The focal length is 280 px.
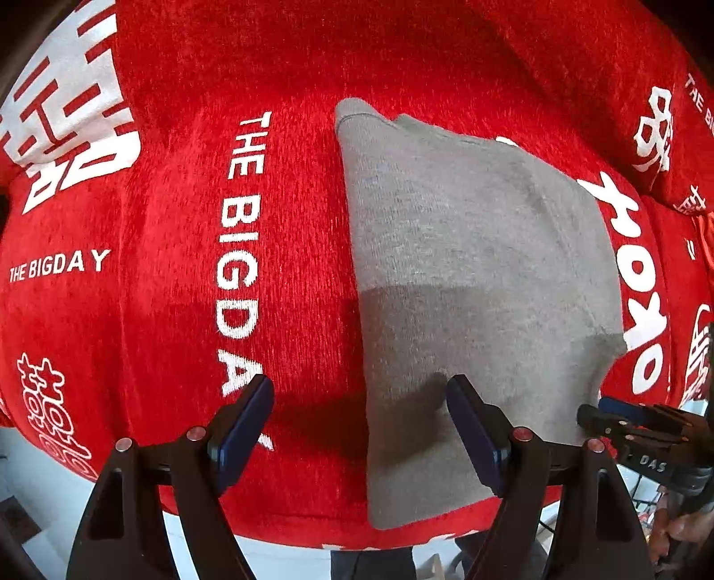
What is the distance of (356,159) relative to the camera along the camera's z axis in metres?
0.17

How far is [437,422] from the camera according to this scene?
0.454ft

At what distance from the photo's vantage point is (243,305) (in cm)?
20.2

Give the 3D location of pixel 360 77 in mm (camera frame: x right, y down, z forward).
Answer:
(3, -254, 235)

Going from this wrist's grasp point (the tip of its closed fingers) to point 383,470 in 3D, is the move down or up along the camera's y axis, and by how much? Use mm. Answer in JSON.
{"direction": "down", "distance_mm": 65}

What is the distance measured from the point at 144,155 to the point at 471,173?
1.213 ft

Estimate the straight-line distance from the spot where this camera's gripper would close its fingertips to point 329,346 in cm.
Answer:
7.3

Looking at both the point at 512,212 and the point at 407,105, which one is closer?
the point at 512,212

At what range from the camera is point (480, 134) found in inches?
10.04

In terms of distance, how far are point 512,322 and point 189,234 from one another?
0.27 metres

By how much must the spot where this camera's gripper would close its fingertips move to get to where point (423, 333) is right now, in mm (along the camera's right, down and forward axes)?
(36, -17, 17)

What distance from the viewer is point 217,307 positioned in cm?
20.0

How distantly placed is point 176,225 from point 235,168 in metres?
0.08

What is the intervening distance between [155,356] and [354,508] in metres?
0.21

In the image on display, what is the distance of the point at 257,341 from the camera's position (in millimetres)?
198

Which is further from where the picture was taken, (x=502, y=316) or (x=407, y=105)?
(x=407, y=105)

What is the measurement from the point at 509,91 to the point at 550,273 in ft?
0.88

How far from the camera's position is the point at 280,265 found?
209mm

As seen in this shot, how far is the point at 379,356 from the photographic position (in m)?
0.15

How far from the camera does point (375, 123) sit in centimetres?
18.0

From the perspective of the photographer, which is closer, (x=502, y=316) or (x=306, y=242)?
(x=502, y=316)

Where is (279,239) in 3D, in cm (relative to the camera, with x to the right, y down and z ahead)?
(-6.4, -5.0, 21.3)

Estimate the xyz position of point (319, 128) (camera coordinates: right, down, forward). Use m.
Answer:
(-0.040, -0.176, 0.238)

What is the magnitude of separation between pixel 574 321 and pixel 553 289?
0.03 m

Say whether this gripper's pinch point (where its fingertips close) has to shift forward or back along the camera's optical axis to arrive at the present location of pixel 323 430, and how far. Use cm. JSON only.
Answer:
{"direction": "forward", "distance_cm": 5.7}
